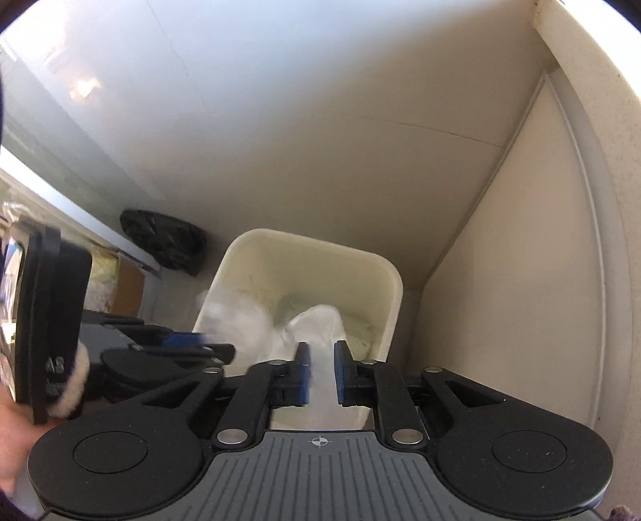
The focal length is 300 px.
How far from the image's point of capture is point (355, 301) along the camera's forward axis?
44.2 cm

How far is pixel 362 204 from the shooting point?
430mm

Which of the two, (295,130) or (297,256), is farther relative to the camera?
(297,256)

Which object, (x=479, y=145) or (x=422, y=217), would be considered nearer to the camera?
(x=479, y=145)

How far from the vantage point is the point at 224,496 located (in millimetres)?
38

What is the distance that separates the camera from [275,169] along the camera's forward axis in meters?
0.397

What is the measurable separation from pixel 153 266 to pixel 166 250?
5.79 inches

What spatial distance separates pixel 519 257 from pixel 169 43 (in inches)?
15.44

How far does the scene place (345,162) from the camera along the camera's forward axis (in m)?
0.349

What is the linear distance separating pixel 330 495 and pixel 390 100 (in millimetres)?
293

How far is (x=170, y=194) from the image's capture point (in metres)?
0.549

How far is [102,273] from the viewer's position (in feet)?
2.103

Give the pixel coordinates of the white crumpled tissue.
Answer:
(317, 325)

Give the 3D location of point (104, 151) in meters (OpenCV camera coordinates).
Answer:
(-0.423, -0.239, 0.424)

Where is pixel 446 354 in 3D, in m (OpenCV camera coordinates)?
(0.172, 0.110, 0.379)

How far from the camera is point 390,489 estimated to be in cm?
4.0

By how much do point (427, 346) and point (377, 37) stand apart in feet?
1.553
